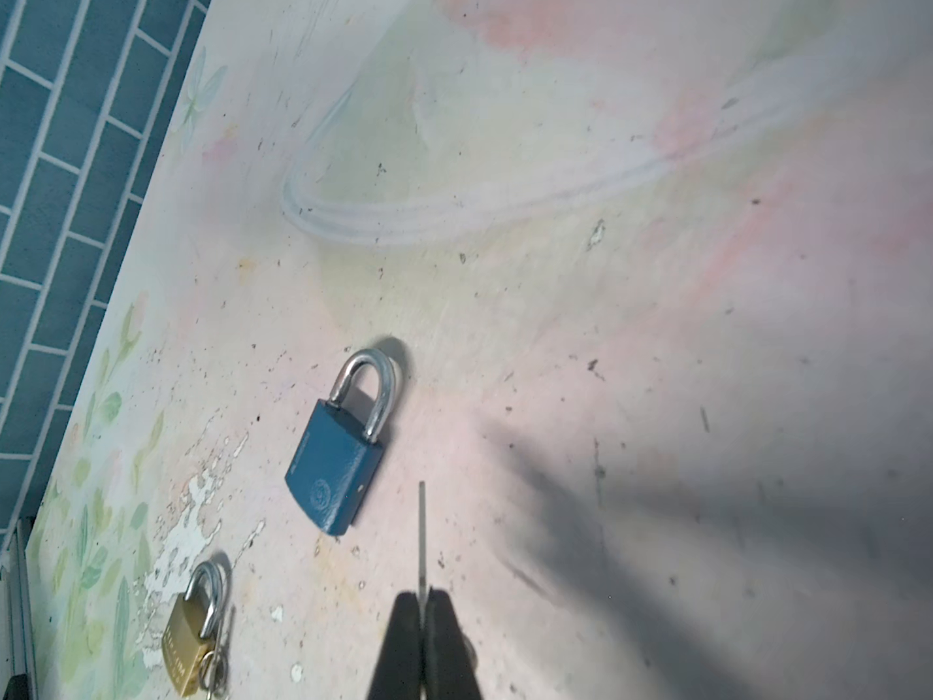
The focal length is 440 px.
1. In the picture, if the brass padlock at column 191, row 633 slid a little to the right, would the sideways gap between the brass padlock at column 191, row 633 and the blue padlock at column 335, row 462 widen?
No
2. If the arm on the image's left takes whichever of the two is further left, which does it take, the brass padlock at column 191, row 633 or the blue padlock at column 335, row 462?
The brass padlock
